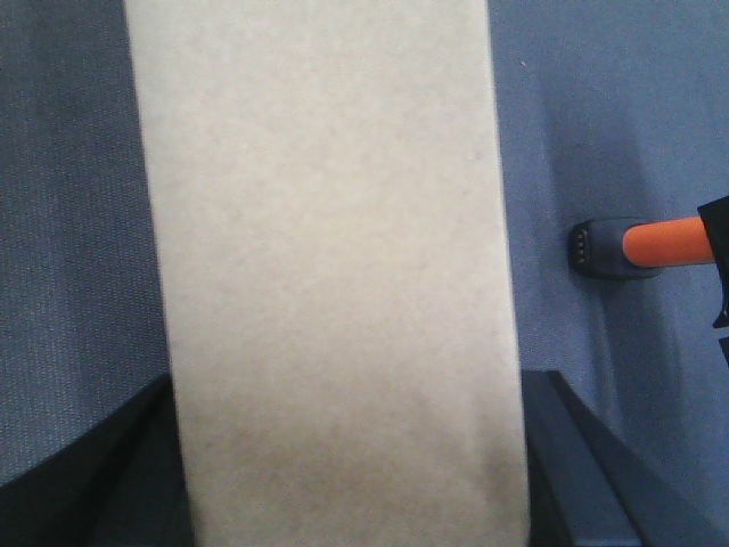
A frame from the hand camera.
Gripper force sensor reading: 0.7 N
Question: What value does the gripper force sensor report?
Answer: The gripper force sensor reports 0.7 N.

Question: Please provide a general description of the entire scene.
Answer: A plain, pale beige object with straight edges fills the centre of the view, set against a dark blue-grey textured surface. Dark shapes are visible on both sides of its lower portion. At the right-hand side, there is an orange part attached to a dark piece.

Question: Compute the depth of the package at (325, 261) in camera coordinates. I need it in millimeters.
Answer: 78 mm.

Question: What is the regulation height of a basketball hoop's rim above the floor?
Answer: The rim of a regulation basketball hoop stands 10 feet, or approximately 3.05 metres, above the floor.

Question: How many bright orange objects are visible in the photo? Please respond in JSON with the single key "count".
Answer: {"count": 1}

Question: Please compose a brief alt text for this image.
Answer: Pale beige object above a dark blue-grey surface

